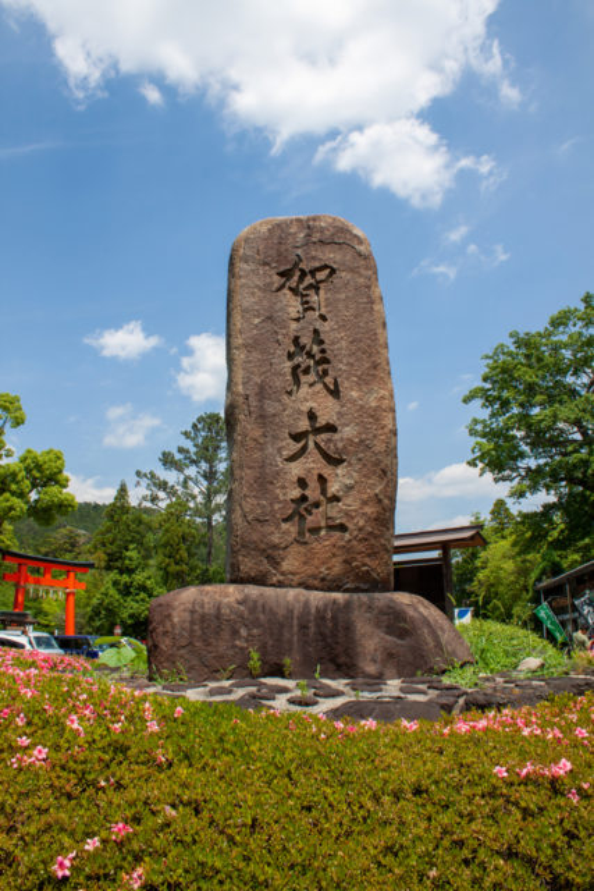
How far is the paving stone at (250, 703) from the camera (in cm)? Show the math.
Edge pixels: (234, 703), (270, 708)
Real size ~ 21.4 cm
Size in pixels = sqrt((270 - 234)**2 + (708 - 703)**2) = 36 px
Focal length ~ 630 px
Distance from the camera = focal length * real size / size in pixels = 630 * 21.4 / 36 = 374.5 cm
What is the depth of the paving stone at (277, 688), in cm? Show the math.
Edge pixels: (259, 685), (291, 691)
Real size ~ 21.6 cm
Size in pixels = sqrt((291 - 259)**2 + (691 - 685)**2) = 33 px
Distance from the camera = focal length * real size / size in pixels = 630 * 21.6 / 33 = 412.4 cm
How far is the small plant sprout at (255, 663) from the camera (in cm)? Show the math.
Edge pixels: (254, 649), (254, 678)
Real size ~ 21.6 cm
Size in pixels = 678 - 649 = 29 px
Distance from the camera = focal length * real size / size in pixels = 630 * 21.6 / 29 = 469.2 cm
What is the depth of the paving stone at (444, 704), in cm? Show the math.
Edge pixels: (433, 701), (459, 701)
Real size ~ 15.2 cm
Size in pixels = 459 - 433 = 26 px
Distance from the camera = focal length * real size / size in pixels = 630 * 15.2 / 26 = 368.3 cm
